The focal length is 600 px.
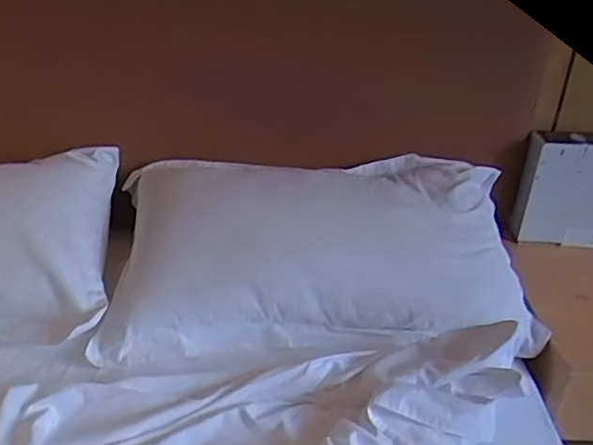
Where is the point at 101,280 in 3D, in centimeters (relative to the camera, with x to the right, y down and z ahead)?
(-33.7, 10.1, 102.0)

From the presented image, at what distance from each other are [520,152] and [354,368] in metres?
0.621

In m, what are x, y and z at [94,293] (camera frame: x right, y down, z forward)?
(-0.349, 0.123, 1.016)

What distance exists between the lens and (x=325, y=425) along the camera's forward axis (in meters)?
0.871

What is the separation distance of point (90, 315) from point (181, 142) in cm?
39.8

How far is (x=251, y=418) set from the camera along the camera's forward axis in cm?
85.6

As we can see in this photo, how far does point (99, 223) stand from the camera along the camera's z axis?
3.839 ft

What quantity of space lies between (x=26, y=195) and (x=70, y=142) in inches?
8.46

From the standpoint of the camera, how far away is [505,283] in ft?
3.733

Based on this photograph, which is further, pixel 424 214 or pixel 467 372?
pixel 424 214

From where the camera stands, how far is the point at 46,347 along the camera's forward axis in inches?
38.65

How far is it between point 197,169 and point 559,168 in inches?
29.10

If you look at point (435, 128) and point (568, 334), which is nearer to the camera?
point (435, 128)

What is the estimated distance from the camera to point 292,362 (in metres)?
1.011

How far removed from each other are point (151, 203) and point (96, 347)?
0.394 meters

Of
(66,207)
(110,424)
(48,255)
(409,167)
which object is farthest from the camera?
(409,167)

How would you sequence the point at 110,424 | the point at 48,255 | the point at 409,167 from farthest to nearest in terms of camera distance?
1. the point at 409,167
2. the point at 48,255
3. the point at 110,424

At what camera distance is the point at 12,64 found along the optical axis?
1.098 metres

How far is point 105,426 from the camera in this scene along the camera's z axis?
824 millimetres

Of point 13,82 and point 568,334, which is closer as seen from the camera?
point 13,82

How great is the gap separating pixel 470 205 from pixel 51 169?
82.2cm

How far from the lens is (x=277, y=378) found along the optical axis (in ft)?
2.979

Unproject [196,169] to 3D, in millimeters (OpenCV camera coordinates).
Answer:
(-209, -110, 1242)
